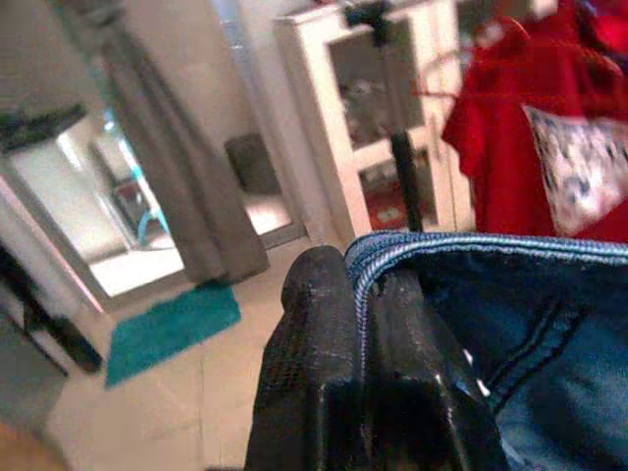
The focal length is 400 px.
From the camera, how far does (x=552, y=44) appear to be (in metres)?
0.567

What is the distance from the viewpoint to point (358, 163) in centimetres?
119.6

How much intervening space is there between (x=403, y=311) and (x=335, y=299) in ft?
0.039

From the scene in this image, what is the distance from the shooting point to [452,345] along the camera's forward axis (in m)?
0.062

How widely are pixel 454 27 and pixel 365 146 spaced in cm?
38.7

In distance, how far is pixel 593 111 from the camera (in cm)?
58.2

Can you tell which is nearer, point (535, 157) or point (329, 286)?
point (329, 286)

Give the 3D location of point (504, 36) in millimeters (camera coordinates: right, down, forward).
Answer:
(284, -302, 600)

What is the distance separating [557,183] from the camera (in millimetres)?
667

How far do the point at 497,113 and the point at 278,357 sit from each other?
730mm

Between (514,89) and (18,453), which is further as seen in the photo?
(18,453)

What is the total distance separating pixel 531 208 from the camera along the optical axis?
74.6cm

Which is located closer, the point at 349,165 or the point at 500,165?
the point at 500,165

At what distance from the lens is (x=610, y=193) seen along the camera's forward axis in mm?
618

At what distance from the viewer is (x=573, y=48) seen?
56.0cm

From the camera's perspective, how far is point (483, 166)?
752 millimetres

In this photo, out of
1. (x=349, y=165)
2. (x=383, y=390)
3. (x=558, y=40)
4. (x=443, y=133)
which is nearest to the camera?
(x=383, y=390)

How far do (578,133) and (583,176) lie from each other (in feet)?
0.231

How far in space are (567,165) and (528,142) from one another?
0.074 m

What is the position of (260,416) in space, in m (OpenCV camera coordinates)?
(-0.009, 0.027, 0.060)

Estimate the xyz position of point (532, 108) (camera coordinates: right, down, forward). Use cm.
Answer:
(34.4, -20.3, 63.5)

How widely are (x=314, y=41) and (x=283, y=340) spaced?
1051 mm

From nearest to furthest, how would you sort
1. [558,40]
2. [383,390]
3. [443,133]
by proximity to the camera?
1. [383,390]
2. [558,40]
3. [443,133]
